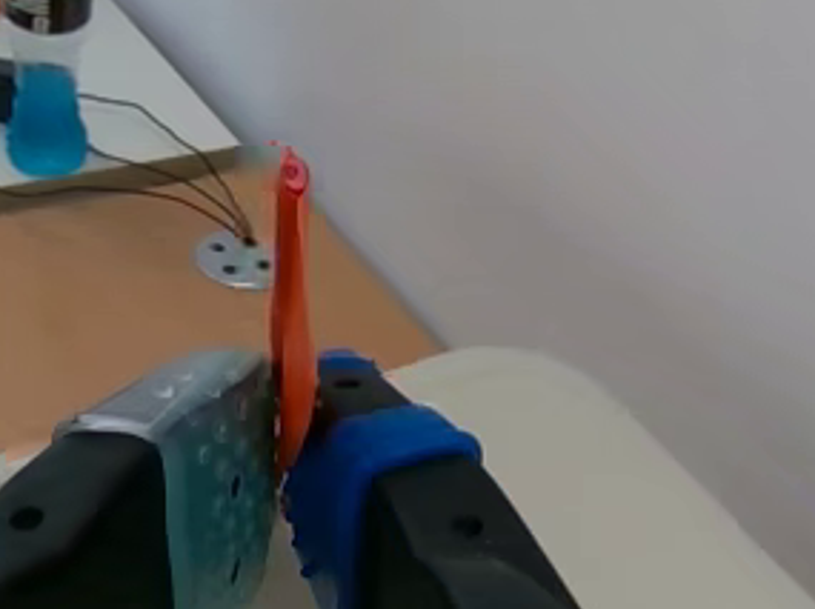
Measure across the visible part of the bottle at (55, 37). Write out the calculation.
True size ≈ 5.6 cm
Edge pixels: (12, 37), (84, 37)
Size in the image = 84 − 12 = 72 px
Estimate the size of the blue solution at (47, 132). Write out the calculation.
True size ≈ 9.3 cm
Edge pixels: (47, 64), (47, 175)
Size in the image = 175 − 64 = 111 px
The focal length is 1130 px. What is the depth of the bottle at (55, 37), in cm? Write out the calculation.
Distance = focal length × true size ÷ size in the image = 1130 × 5.6 ÷ 72 = 87.9 cm
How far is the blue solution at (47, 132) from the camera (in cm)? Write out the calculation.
Distance = focal length × true size ÷ size in the image = 1130 × 9.3 ÷ 111 = 94.7 cm
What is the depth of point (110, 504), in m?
0.092
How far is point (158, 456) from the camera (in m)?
0.101
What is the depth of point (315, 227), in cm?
99.5
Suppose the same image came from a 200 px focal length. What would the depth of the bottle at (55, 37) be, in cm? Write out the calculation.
Distance = focal length × true size ÷ size in the image = 200 × 5.6 ÷ 72 = 15.6 cm
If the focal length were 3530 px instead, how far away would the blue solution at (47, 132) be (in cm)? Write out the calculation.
Distance = focal length × true size ÷ size in the image = 3530 × 9.3 ÷ 111 = 295.8 cm
